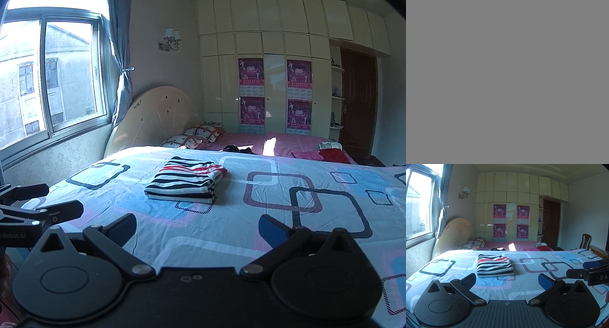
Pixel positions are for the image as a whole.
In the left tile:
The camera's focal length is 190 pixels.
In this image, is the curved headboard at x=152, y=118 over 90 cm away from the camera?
yep
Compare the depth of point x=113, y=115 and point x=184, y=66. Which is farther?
point x=184, y=66
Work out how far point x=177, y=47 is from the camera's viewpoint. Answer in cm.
187
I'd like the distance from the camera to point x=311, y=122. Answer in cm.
257
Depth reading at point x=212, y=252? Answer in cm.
39
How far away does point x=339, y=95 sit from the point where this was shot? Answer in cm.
246
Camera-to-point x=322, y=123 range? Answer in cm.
251
